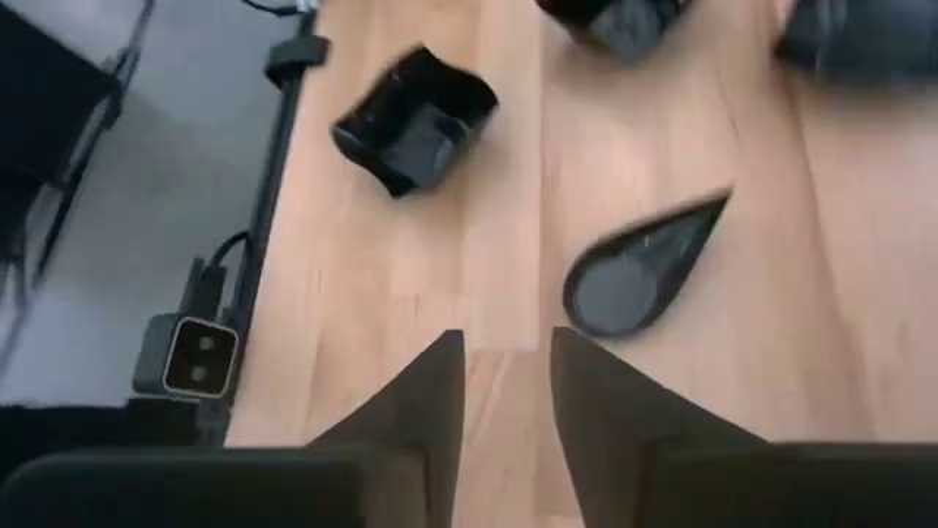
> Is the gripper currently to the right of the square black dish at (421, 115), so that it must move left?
yes
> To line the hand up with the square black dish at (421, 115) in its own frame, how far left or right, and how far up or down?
37 mm to the left; 40 mm up
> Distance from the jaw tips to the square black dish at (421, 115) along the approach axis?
211 mm
